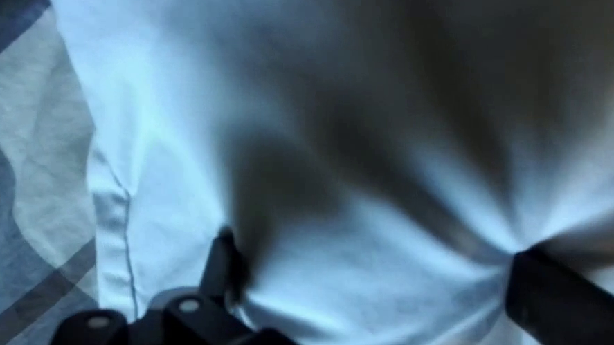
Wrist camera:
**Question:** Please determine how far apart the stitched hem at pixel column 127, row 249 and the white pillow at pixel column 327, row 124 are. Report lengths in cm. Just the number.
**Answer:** 7.7

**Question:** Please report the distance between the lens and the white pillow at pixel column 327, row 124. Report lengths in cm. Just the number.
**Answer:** 13.2

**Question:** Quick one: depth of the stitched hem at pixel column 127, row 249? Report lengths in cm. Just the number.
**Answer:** 15.7

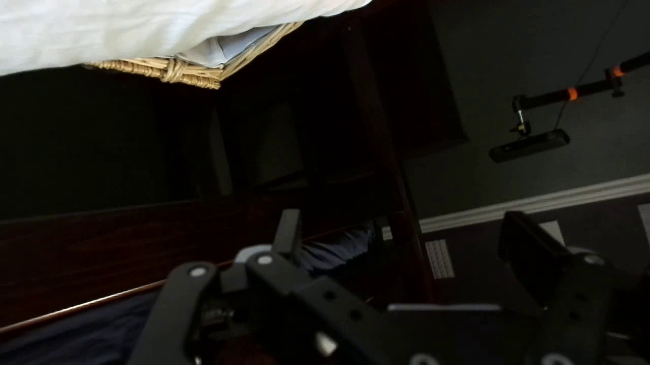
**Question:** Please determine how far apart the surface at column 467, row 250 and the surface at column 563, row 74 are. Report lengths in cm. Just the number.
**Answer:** 109.5

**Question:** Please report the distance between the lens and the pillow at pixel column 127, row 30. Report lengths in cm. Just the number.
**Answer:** 35.3

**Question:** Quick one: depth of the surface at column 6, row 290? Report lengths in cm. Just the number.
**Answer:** 33.6

